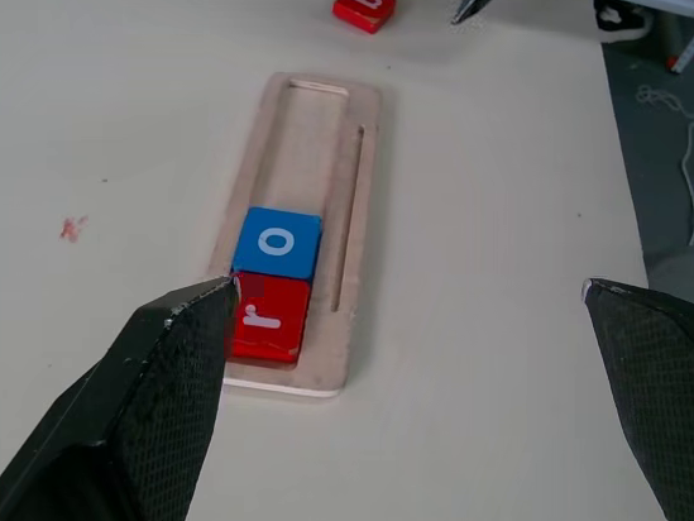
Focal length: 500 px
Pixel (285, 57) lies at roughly 0.27 metres from the camera.
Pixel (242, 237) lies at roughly 0.21 metres from the camera.
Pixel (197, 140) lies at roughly 0.24 metres from the camera.
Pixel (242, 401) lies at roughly 0.18 metres from the camera.
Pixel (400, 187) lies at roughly 0.24 metres from the camera.
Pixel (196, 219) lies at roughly 0.22 metres from the camera.
